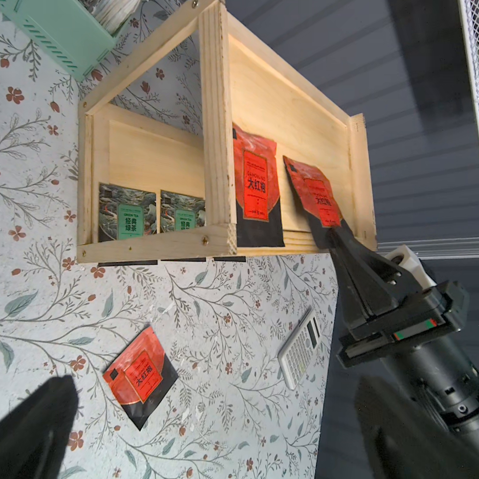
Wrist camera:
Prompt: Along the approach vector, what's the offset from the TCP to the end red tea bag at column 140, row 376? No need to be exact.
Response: Something like 192 millimetres.

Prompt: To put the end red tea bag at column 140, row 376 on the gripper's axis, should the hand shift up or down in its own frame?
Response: The gripper should go down.

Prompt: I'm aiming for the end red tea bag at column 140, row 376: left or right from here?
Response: Left, as far as I can tell.

